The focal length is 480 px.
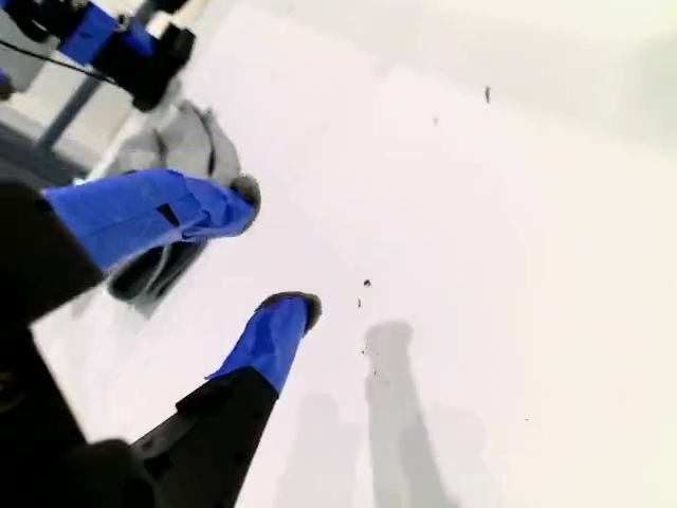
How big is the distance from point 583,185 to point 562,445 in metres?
0.07

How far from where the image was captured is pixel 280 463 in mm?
184

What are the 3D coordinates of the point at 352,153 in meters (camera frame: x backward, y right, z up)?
(-0.228, 0.005, 0.047)

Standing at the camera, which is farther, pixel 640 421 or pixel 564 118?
pixel 564 118

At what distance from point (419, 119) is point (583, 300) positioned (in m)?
0.11

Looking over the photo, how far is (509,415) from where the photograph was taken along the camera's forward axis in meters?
0.13

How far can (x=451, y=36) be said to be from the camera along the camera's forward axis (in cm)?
20.7

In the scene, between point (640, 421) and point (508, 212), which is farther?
point (508, 212)

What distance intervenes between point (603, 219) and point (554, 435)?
58mm

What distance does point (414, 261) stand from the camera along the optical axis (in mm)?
177

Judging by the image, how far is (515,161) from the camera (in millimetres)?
159

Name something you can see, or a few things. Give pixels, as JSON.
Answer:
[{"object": "towel", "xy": [191, 139]}]

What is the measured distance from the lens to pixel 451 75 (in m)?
0.20

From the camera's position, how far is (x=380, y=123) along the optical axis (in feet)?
0.73

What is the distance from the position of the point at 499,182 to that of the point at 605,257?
4.5 cm

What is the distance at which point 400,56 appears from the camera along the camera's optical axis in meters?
0.23

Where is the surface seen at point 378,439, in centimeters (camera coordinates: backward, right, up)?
(-15.7, 1.2, -6.1)
